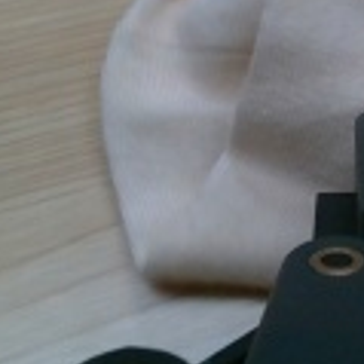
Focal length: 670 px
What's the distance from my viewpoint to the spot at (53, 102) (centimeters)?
13 centimeters

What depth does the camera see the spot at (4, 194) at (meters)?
0.13 meters

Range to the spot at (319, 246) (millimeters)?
71 millimeters

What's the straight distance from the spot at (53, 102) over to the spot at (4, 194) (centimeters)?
2 centimeters

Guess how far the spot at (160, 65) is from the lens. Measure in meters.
0.13 meters

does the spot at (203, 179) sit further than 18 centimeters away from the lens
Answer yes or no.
no

